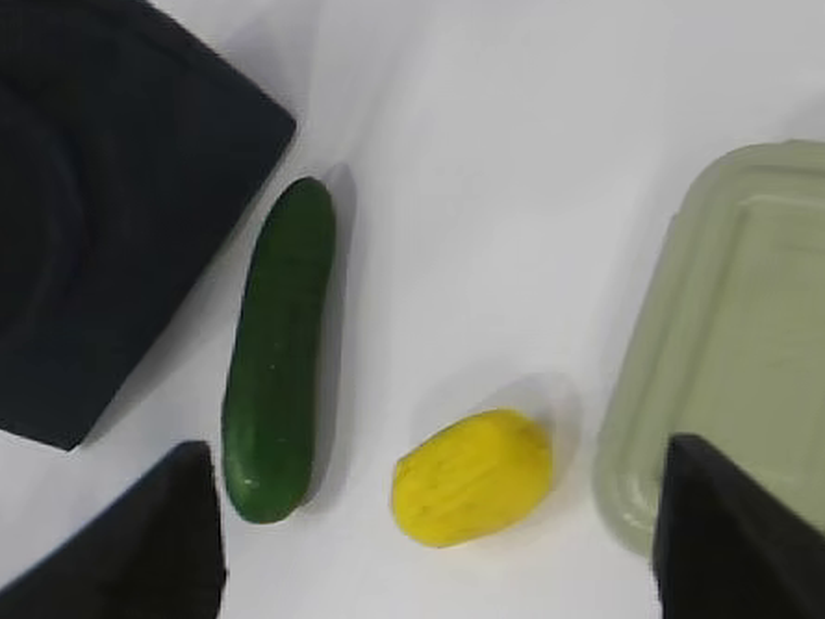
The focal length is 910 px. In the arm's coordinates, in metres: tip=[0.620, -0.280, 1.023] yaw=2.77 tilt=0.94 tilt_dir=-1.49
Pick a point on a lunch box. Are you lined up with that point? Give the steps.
Lunch box: pixel (816, 343)
Spot straight below the gripper: (781, 603)
Offset right in the picture ≈ 0.033 m
Offset up in the picture ≈ 0.067 m
Picture right, in the arm's axes = (cos(yaw), sin(yaw)) = (cos(2.77), sin(2.77)) = (-0.932, 0.363)
Picture up, in the arm's axes = (-sin(yaw), cos(yaw)) = (-0.363, -0.932)
Move = offset right × picture right + offset up × picture up = 0.033 × (-0.932, 0.363) + 0.067 × (-0.363, -0.932) = (-0.055, -0.050) m
New position = tip + move = (0.620, -0.280) + (-0.055, -0.050) = (0.565, -0.330) m
Length of the move = √((-0.055)² + (-0.050)²) = 0.074 m
Lined up (within 0.02 m)? 0.074 ≥ 0.02, so no
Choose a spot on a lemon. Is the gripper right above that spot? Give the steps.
Lemon: pixel (471, 477)
Spot straight below the gripper: (781, 603)
Offset right in the picture ≈ -0.098 m
Offset up in the picture ≈ 0.049 m
Picture right, in the arm's axes = (cos(yaw), sin(yaw)) = (cos(2.77), sin(2.77)) = (-0.932, 0.363)
Picture up, in the arm's axes = (-sin(yaw), cos(yaw)) = (-0.363, -0.932)
Move = offset right × picture right + offset up × picture up = -0.098 × (-0.932, 0.363) + 0.049 × (-0.363, -0.932) = (0.074, -0.081) m
New position = tip + move = (0.620, -0.280) + (0.074, -0.081) = (0.694, -0.361) m
Length of the move = √(0.074² + (-0.081)²) = 0.110 m
Lined up (within 0.02 m)? 0.110 ≥ 0.02, so no
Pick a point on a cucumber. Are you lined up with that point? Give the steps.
Cucumber: pixel (280, 353)
Spot straight below the gripper: (781, 603)
Offset right in the picture ≈ -0.206 m
Offset up in the picture ≈ 0.123 m
Picture right, in the arm's axes = (cos(yaw), sin(yaw)) = (cos(2.77), sin(2.77)) = (-0.932, 0.363)
Picture up, in the arm's axes = (-sin(yaw), cos(yaw)) = (-0.363, -0.932)
Move = offset right × picture right + offset up × picture up = -0.206 × (-0.932, 0.363) + 0.123 × (-0.363, -0.932) = (0.147, -0.189) m
New position = tip + move = (0.620, -0.280) + (0.147, -0.189) = (0.767, -0.469) m
Length of the move = √(0.147² + (-0.189)²) = 0.239 m
Lined up (within 0.02 m)? 0.239 ≥ 0.02, so no
